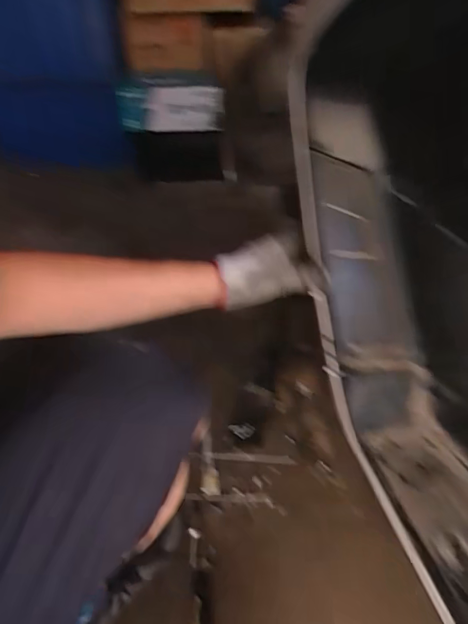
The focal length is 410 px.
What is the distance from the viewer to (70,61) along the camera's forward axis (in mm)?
1357

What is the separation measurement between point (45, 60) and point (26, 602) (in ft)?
5.153

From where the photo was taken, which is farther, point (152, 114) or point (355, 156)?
point (152, 114)

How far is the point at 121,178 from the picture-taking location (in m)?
1.587

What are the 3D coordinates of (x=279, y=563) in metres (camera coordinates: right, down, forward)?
(0.074, 0.409, 0.660)

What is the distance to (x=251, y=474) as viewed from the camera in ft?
2.407

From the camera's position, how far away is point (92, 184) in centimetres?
169.5

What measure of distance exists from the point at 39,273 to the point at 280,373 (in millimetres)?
571

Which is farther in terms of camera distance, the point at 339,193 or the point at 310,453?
the point at 310,453

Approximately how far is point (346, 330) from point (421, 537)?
0.221m

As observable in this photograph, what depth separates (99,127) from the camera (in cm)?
149.2

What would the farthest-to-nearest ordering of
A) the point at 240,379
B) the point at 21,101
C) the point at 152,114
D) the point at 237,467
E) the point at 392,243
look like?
1. the point at 21,101
2. the point at 152,114
3. the point at 240,379
4. the point at 237,467
5. the point at 392,243

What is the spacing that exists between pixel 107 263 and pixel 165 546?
0.442 metres

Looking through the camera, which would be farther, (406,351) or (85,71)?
(85,71)

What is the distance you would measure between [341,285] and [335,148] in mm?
156

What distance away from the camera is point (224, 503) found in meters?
0.694

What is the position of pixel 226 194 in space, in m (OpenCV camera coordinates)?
(-0.026, -0.413, 1.427)

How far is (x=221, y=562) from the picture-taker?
655mm

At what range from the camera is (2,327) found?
0.406m

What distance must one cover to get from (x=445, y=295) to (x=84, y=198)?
1635mm

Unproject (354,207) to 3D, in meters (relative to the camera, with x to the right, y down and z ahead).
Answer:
(0.138, -0.119, 0.464)

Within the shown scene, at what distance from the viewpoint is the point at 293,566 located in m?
0.654

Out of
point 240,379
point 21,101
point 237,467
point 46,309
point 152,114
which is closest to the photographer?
point 46,309
